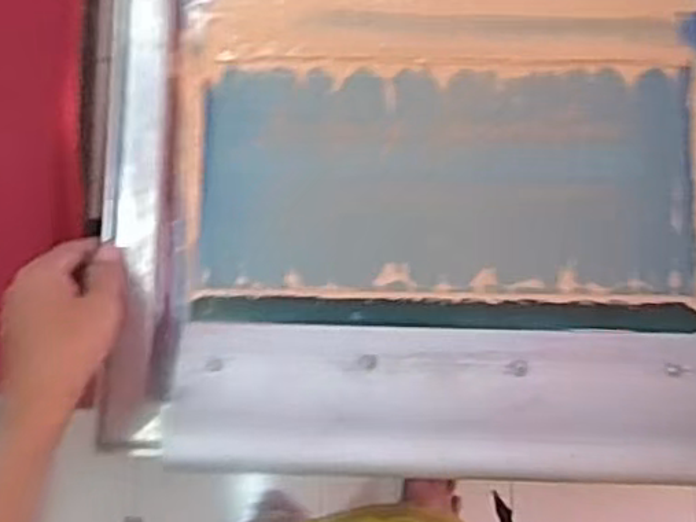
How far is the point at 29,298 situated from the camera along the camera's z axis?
1.782ft

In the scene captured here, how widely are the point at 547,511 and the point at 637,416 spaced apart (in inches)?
35.79

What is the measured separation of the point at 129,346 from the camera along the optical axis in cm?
60.0

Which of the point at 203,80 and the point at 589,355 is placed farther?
the point at 203,80

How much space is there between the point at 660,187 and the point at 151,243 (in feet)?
1.169

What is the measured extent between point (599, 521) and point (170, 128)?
40.65 inches

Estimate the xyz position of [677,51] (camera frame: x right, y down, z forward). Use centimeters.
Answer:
(23.4, -14.9, 62.0)

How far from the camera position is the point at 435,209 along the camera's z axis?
62.1cm

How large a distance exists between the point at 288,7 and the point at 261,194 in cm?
14.3

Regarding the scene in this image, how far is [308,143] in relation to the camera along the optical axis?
2.079 feet

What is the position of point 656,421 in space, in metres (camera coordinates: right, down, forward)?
(0.193, 0.100, 0.545)

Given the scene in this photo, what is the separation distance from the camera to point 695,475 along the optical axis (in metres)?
0.528

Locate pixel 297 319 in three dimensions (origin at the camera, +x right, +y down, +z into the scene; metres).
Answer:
(-0.035, 0.040, 0.603)

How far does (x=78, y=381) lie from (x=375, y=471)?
0.190 m

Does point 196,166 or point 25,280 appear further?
point 196,166

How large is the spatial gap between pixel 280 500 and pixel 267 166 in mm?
817

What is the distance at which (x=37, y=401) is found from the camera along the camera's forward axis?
1.710ft

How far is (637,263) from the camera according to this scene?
607 millimetres

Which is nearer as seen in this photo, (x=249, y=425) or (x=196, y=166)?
(x=249, y=425)

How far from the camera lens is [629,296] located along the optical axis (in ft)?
1.949

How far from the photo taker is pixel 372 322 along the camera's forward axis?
598mm
